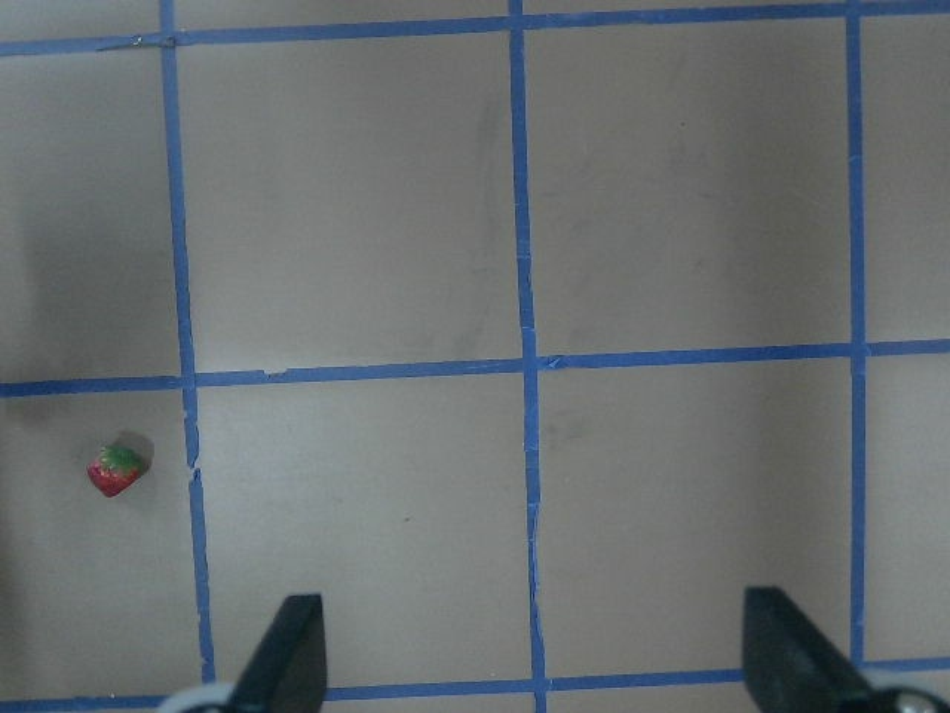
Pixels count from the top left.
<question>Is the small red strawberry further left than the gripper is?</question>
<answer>Yes</answer>
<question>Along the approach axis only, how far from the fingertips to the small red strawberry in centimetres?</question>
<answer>Roughly 30 cm.</answer>
